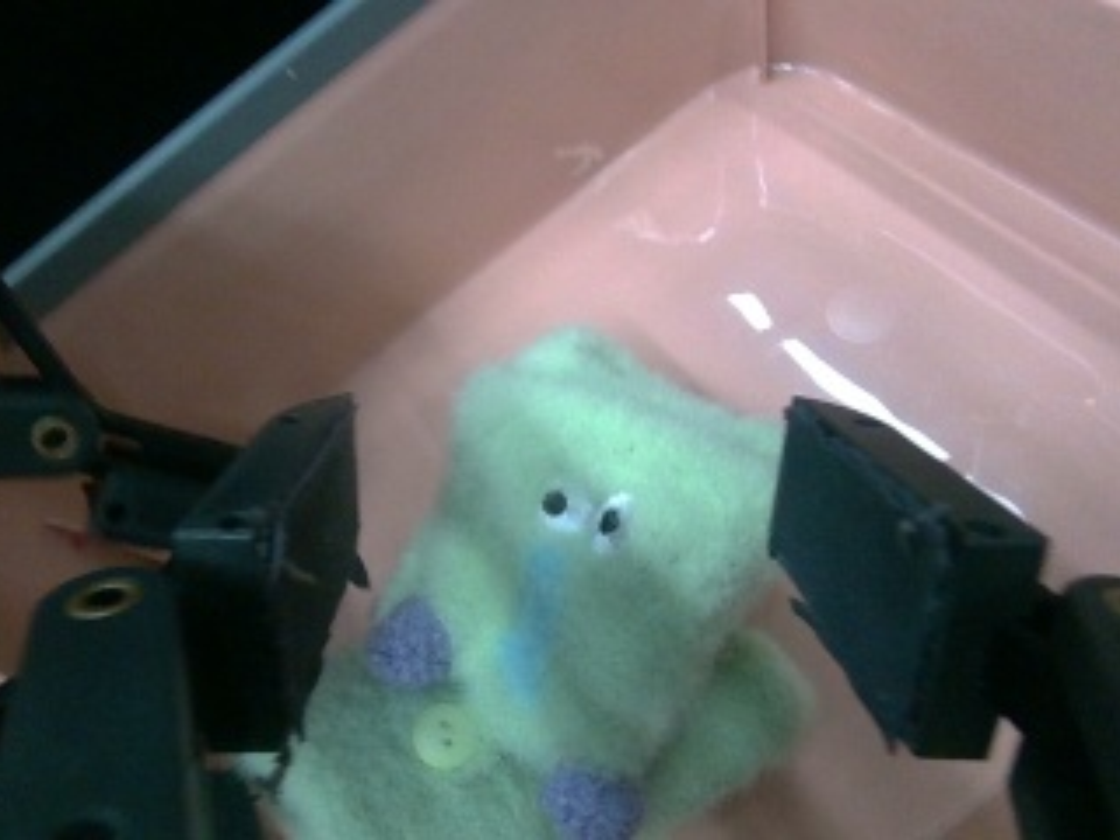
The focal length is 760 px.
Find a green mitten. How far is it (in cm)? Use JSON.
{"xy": [551, 705], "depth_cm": 12.5}
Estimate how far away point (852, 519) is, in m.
0.081
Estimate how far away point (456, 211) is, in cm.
20.9
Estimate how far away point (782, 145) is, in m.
0.213
